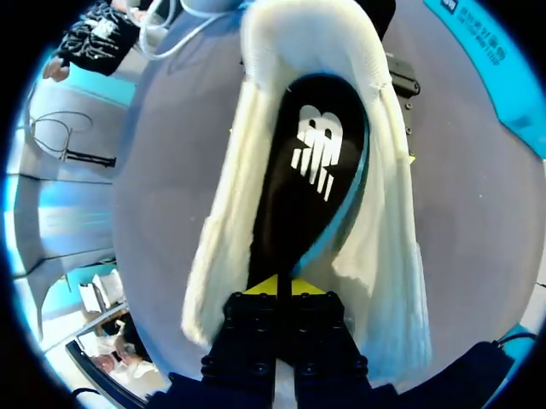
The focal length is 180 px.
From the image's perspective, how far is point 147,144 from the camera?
0.621ft

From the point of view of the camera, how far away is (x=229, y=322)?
68mm

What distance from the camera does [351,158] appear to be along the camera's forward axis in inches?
4.24

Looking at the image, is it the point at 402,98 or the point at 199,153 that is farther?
the point at 199,153

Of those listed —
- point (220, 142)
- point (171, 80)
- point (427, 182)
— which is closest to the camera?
point (427, 182)

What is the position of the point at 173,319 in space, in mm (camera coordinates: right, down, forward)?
(-161, 158, 185)

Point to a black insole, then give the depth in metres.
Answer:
(307, 170), 0.118 metres

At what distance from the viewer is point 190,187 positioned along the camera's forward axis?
0.557 ft

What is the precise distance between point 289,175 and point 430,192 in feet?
0.417

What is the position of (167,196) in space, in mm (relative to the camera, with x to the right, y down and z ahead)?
(-138, -15, 178)

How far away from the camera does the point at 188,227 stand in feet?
0.563

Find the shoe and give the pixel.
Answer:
(388, 256)

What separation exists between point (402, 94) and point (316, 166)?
8.7 cm

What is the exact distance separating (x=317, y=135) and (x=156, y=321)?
346 millimetres

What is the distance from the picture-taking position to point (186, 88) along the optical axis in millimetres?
174

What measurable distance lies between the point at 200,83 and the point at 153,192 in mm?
154

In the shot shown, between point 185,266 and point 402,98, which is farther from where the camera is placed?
point 185,266

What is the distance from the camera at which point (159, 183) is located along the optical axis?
0.595 feet

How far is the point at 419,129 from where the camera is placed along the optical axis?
121mm
